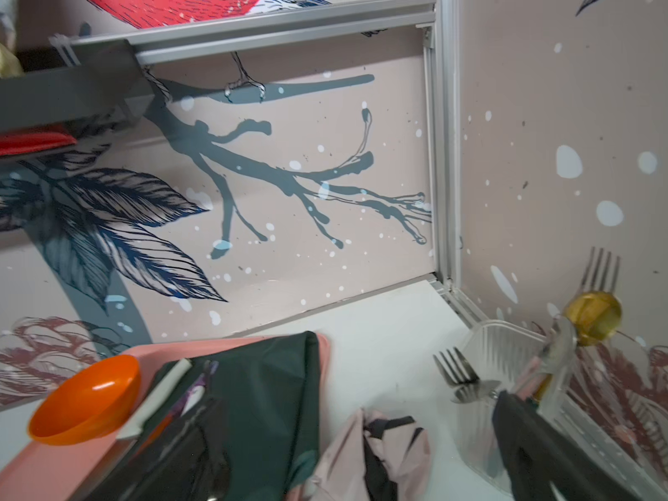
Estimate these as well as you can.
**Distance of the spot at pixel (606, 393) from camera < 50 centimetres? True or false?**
True

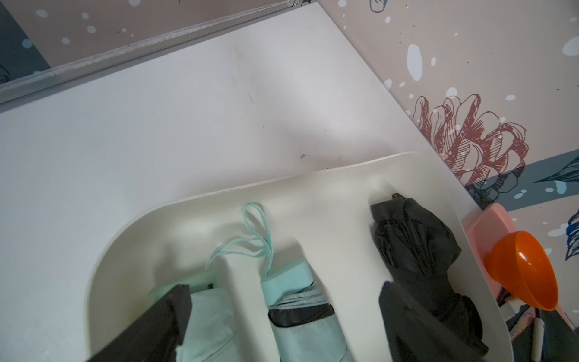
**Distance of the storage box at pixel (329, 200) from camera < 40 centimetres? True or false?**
True

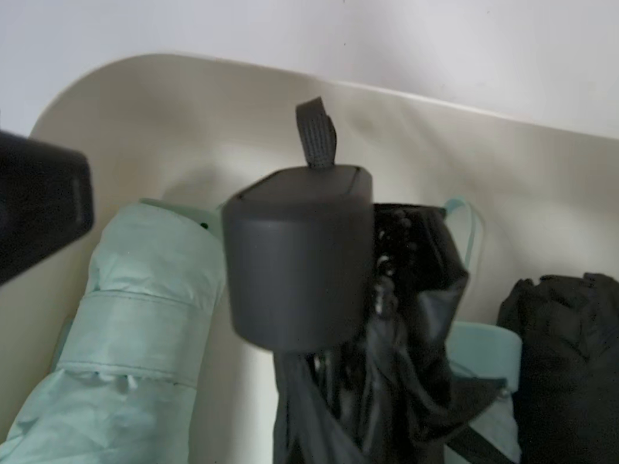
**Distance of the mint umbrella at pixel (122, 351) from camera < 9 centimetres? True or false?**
False

